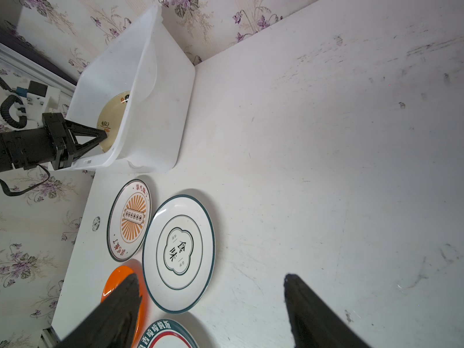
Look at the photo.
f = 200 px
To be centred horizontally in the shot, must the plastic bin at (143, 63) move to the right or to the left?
right
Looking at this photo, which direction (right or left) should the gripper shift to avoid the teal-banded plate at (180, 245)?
right
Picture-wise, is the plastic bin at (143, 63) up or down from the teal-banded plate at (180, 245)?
up
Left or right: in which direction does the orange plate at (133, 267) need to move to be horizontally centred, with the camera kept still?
right
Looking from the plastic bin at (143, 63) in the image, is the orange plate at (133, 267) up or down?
down
